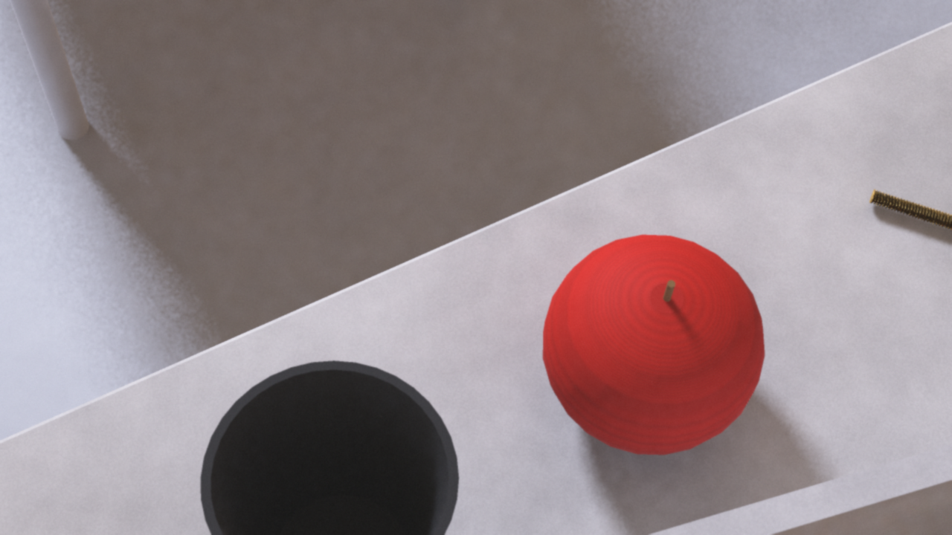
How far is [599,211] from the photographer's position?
0.60m

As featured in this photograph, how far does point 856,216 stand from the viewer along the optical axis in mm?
606

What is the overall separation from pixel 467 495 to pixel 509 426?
0.03 metres

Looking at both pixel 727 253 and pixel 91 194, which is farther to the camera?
pixel 91 194

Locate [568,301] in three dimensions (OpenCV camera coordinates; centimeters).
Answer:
(3.1, 1.1, 52.2)

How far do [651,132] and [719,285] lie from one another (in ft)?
3.12

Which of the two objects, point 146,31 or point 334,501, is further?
point 146,31

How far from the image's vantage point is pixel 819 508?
1.391 ft

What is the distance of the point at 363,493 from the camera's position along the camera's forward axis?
1.771 feet

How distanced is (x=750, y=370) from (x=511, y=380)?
93 mm

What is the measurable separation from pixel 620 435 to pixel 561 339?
0.122 feet

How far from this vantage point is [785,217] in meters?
0.60

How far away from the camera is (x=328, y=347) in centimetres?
57.3

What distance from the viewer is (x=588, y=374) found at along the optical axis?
1.682ft

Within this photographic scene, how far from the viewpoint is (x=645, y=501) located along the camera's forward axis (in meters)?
0.55

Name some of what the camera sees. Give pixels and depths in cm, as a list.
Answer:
- bolt [912, 209]: 60.1 cm

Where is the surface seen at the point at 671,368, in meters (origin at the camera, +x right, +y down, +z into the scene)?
(0.062, 0.032, 0.504)

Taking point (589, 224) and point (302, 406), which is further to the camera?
point (589, 224)
